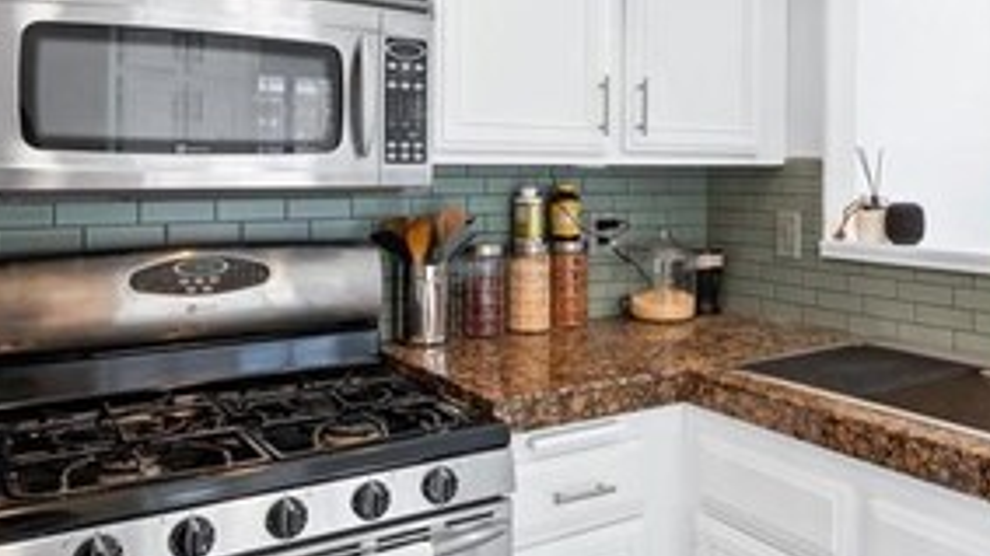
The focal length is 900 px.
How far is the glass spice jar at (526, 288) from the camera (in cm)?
236.3
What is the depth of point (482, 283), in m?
2.328
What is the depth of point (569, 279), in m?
2.469
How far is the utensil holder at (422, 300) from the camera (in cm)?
218.9
